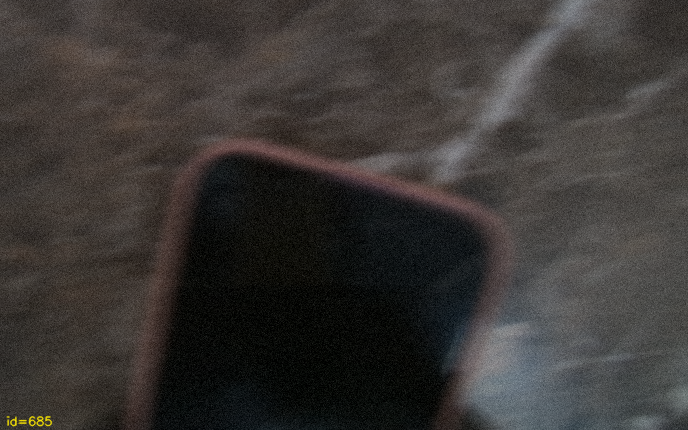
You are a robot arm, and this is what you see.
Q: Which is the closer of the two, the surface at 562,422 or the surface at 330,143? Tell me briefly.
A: Going with the surface at 330,143.
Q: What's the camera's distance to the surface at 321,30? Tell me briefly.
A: Estimated at 0.084 m.
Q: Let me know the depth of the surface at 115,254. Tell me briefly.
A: Approximately 0.082 m.
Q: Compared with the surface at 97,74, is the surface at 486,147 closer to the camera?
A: No
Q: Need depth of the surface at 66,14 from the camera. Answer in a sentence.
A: I'd estimate 0.073 m.
